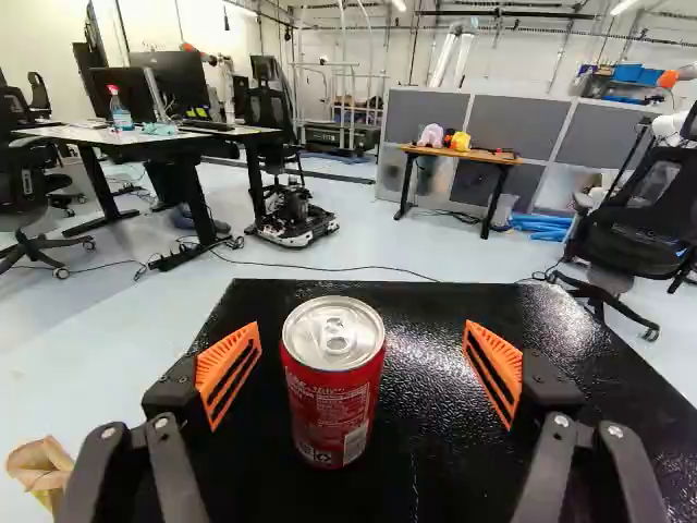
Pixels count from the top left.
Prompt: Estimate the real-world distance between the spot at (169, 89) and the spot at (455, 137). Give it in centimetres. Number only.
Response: 221.1

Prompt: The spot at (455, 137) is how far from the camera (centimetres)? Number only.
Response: 234.9

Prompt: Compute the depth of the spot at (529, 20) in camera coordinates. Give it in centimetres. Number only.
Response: 537.2

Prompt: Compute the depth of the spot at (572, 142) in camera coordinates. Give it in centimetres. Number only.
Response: 240.6

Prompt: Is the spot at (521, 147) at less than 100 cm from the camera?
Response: No

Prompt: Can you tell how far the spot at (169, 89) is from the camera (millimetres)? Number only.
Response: 1630

